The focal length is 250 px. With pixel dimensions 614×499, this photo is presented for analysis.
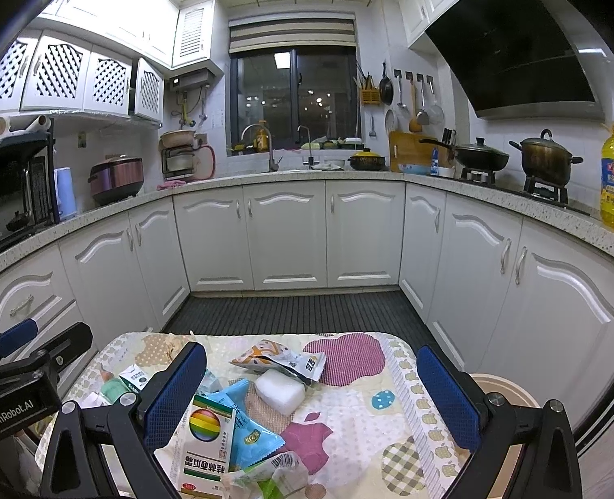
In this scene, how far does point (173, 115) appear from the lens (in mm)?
1655

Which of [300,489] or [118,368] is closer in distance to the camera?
[300,489]

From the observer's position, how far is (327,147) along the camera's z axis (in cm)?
185.5

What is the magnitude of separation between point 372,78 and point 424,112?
48.8cm

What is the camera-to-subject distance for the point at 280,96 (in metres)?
1.807

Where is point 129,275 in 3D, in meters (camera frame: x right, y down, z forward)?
(-0.803, 0.098, 0.921)

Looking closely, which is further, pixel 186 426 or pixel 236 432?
pixel 236 432

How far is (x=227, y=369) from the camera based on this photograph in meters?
0.338

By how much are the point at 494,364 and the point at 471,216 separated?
0.507 meters

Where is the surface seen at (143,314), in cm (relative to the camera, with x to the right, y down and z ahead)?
(-79.8, 29.8, 100.2)

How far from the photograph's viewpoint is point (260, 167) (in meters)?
1.827

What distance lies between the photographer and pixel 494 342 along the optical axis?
0.580 m

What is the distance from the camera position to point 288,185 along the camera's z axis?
1.357 m

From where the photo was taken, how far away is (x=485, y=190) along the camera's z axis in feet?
2.019

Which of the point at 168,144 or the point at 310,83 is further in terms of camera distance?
the point at 310,83

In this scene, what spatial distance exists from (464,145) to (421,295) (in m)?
0.808

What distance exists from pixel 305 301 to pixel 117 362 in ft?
4.041
